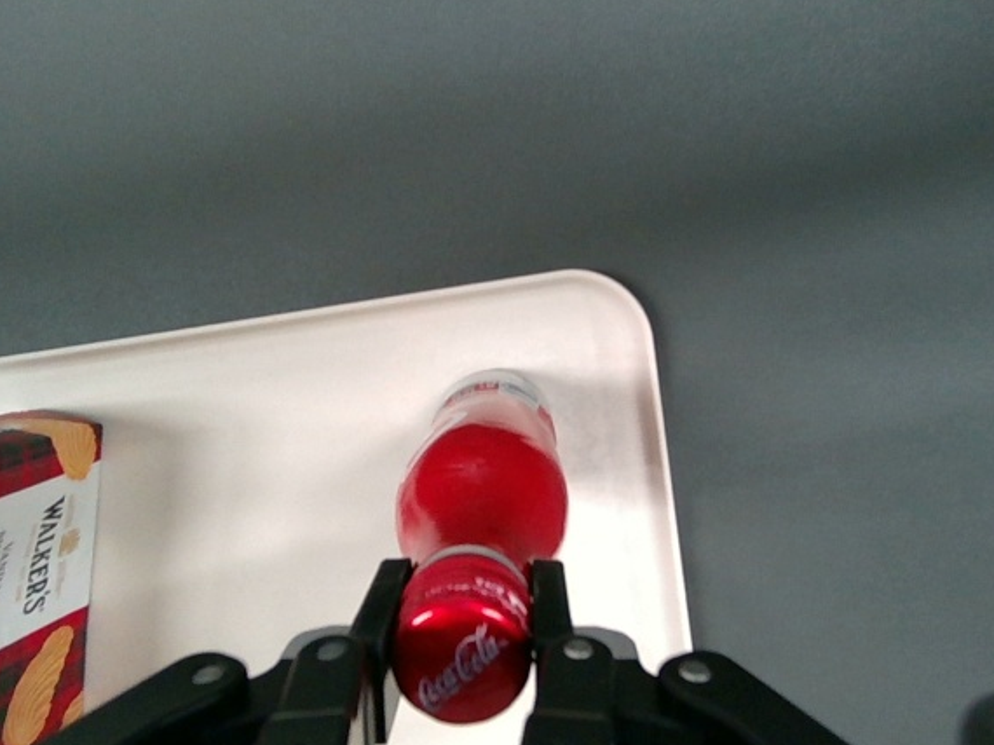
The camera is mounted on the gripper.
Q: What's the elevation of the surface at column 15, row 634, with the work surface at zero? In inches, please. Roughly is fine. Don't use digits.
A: two inches
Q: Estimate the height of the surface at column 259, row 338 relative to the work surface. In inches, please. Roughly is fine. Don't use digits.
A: zero inches
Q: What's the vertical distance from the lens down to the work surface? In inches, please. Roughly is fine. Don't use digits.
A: twelve inches
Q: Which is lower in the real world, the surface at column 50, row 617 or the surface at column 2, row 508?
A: the surface at column 50, row 617
